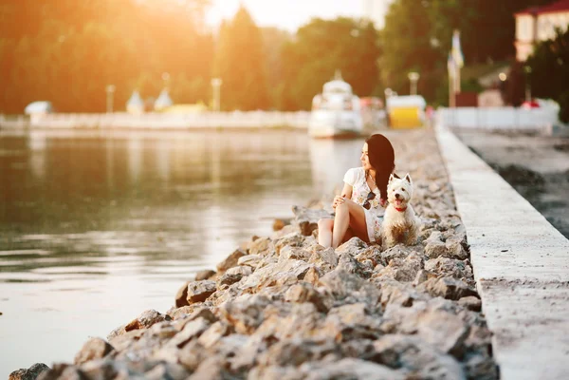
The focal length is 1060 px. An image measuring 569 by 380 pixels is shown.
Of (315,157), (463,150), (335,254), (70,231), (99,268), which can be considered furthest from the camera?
(315,157)

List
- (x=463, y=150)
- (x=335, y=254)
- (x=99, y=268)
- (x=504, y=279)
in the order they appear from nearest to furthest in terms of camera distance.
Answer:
(x=504, y=279) → (x=335, y=254) → (x=99, y=268) → (x=463, y=150)

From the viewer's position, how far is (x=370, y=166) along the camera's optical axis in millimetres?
8852

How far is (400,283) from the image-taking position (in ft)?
21.9

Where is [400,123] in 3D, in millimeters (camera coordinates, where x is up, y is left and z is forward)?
(4504, -7939, 72750)

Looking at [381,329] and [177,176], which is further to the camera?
[177,176]

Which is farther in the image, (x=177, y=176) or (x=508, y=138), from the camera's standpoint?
(x=508, y=138)

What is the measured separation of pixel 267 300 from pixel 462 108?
53.9 meters

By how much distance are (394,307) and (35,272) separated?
709 centimetres

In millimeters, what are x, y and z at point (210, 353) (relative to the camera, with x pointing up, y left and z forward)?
(-782, 356, 5090)

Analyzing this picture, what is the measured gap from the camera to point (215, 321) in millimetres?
5824

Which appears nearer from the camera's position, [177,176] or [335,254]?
[335,254]

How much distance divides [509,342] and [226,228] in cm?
1172

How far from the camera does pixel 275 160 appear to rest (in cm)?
3819

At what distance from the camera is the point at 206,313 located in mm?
5844

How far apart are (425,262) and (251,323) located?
253 cm

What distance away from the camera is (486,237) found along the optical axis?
28.5ft

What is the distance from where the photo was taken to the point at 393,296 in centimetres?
603

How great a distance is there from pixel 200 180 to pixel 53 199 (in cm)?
586

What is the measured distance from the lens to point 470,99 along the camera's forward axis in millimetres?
64312

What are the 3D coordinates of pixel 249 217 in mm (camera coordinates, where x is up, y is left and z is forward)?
(-468, 599, 18422)

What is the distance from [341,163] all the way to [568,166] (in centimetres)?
1163

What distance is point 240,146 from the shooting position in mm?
51938
